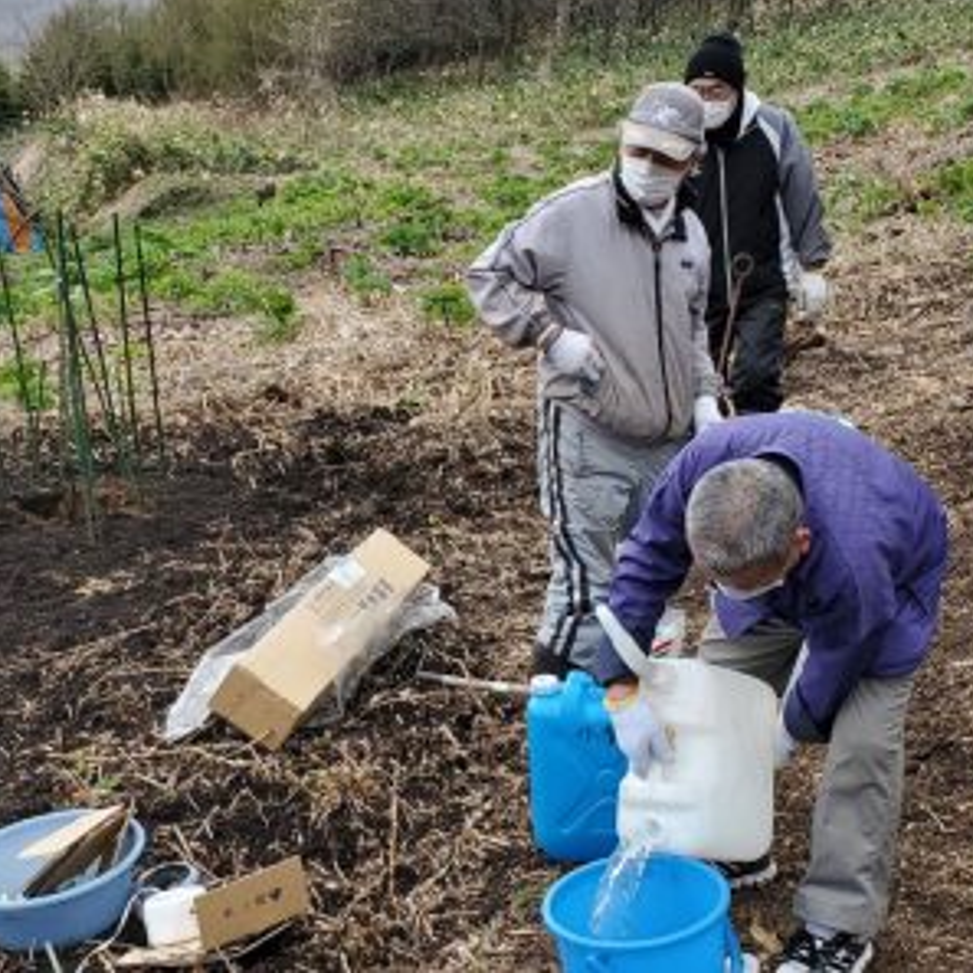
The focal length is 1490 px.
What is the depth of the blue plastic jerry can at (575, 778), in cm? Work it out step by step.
Edges: (572, 671), (581, 863)
Real size ~ 39.3 cm
Size in pixels = sqrt((581 - 572)**2 + (863 - 671)**2) = 192 px
Distance from the camera = focal length * real size / size in pixels = 1490 * 39.3 / 192 = 305.0 cm
